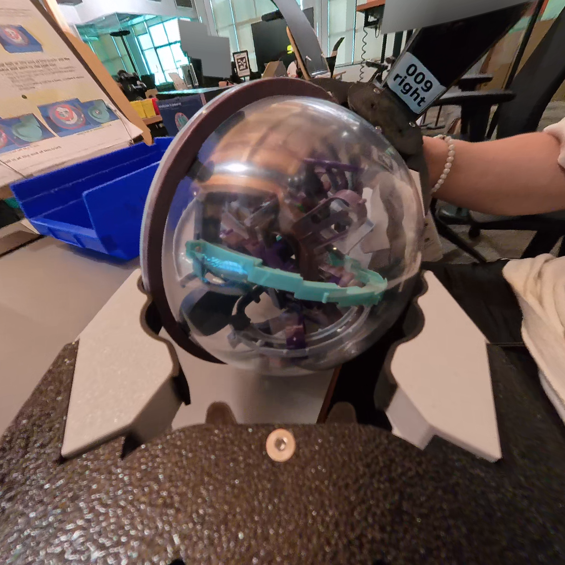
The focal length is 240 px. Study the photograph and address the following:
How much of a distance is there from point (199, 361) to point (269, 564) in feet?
0.59

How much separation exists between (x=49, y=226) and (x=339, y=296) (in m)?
0.46

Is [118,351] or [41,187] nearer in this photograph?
[118,351]

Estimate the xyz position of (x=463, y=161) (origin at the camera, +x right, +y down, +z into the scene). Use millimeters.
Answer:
(218, -145, 286)

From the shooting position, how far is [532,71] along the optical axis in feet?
2.96

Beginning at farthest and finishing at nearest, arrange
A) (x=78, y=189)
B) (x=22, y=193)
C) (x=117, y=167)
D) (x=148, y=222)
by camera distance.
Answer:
1. (x=117, y=167)
2. (x=78, y=189)
3. (x=22, y=193)
4. (x=148, y=222)

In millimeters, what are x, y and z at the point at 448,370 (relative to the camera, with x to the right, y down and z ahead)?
(49, 26, 70)

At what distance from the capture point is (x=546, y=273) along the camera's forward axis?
10.56 inches

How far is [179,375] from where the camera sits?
0.07 meters

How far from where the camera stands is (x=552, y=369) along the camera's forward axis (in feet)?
0.65

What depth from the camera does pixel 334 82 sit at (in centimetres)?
18.5

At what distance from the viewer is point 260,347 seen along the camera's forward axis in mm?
110

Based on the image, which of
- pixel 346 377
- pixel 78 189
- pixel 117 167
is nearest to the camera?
pixel 346 377

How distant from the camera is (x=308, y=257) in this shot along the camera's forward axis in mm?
101

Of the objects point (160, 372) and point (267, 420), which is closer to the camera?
point (160, 372)

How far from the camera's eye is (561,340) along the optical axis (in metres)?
0.21

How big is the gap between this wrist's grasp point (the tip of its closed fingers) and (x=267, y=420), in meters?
0.11

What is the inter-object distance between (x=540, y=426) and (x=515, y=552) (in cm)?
3.1

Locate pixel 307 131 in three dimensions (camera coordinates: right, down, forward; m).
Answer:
(0.011, -0.063, 0.098)

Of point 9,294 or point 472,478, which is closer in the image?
point 472,478

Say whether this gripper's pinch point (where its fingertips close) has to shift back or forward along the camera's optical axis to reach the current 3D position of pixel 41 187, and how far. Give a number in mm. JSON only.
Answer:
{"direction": "forward", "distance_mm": 230}

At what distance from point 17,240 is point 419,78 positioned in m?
0.68

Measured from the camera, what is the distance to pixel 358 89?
18.8cm

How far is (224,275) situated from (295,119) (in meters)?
0.07

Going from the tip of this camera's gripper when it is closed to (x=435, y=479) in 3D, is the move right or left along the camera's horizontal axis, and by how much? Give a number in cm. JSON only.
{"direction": "right", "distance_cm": 2.9}

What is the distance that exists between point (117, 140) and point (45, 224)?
235 mm

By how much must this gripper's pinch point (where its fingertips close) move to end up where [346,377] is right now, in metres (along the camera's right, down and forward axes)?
(0.050, 0.089, 0.033)
